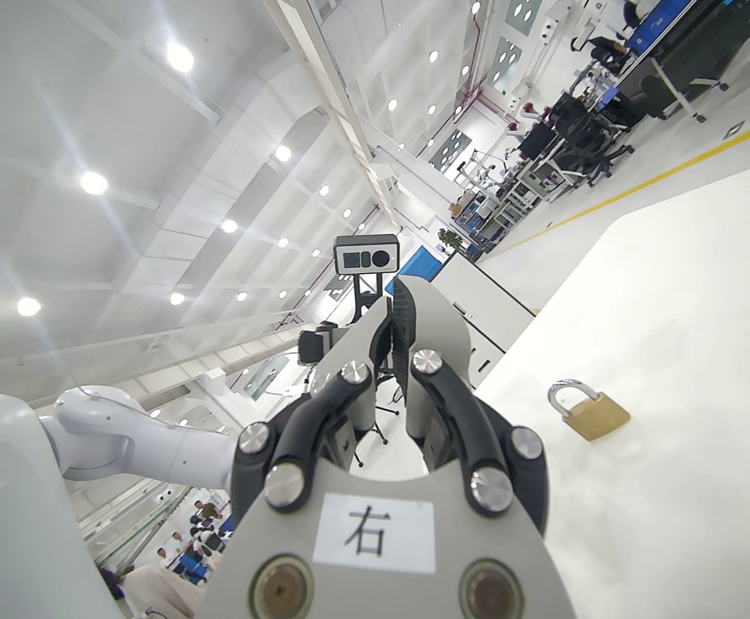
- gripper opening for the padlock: 4.2 cm
